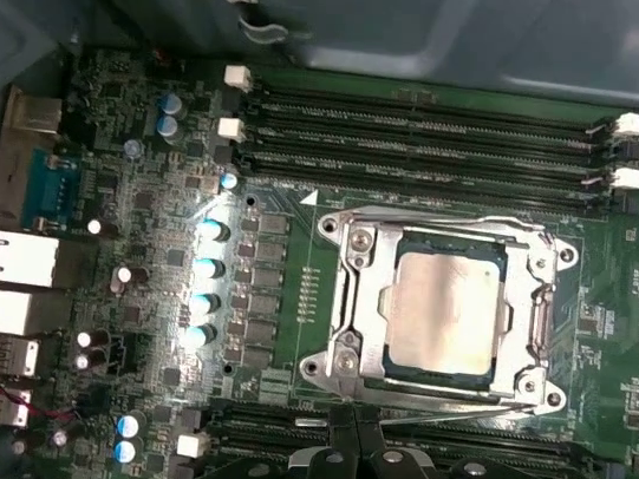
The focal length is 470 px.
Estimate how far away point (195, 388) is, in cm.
18.1
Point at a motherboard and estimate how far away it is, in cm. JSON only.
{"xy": [161, 111], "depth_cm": 18.9}
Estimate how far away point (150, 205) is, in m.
0.19
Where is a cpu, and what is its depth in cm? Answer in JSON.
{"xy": [442, 315], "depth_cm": 17.5}
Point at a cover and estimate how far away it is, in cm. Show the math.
Location: (354, 310)
Edge pixels: (333, 306), (549, 325)
Apparent span = sqrt((549 - 333)^2 + (325 - 306)^2) = 217 px
Real span: about 8.2 cm
Distance from the camera = focal length * real span / apparent span = 470 * 8.2 / 217 = 17.8 cm
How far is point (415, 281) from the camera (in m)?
0.18
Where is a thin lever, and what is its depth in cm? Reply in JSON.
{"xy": [463, 415], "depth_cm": 17.8}
